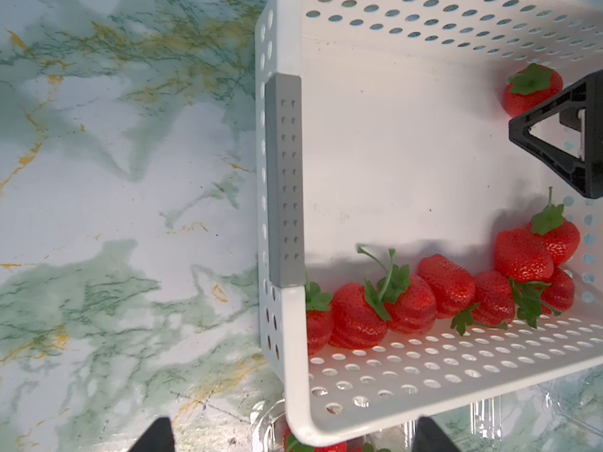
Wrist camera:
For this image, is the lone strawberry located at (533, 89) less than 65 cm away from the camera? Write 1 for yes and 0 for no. 1
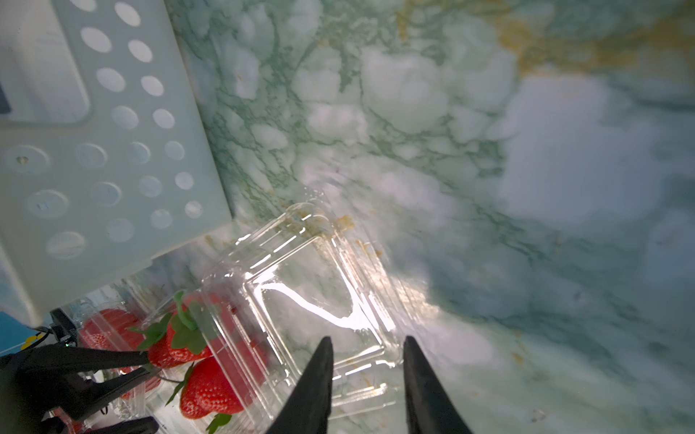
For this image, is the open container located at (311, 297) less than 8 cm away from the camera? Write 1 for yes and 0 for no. 0
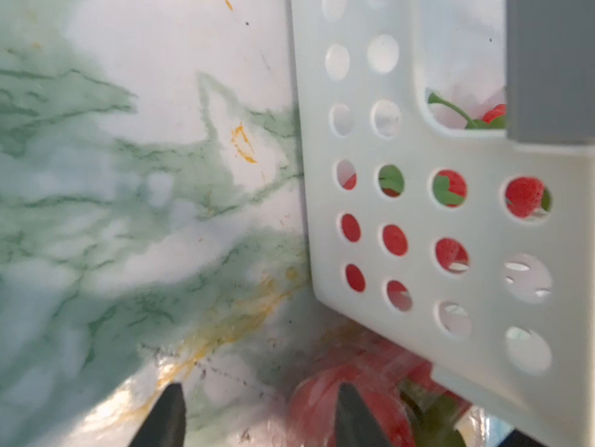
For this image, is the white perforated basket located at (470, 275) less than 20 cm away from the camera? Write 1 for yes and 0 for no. 1
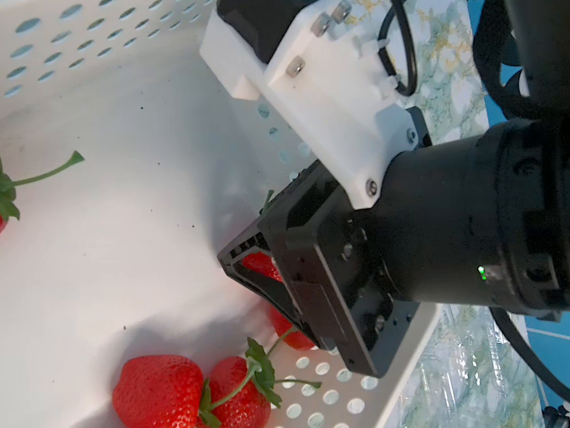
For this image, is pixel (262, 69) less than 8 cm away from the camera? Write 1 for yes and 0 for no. 0
